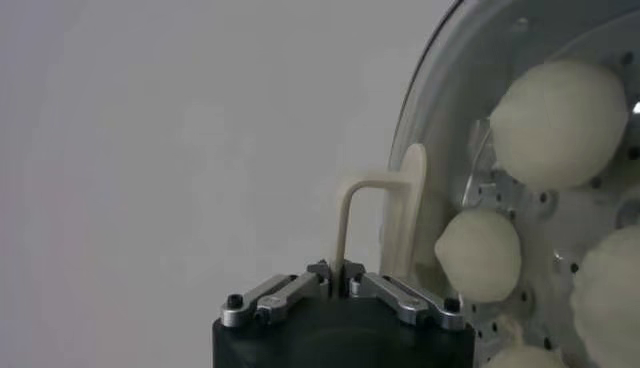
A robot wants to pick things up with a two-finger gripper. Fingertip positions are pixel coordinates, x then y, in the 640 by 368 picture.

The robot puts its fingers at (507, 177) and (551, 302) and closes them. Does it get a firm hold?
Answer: No

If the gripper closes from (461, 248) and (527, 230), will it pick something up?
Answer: Yes

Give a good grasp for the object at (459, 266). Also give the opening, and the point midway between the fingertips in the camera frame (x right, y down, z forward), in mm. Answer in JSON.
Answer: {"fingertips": [[474, 201], [505, 313]], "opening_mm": 85, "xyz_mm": [123, 49, 241]}

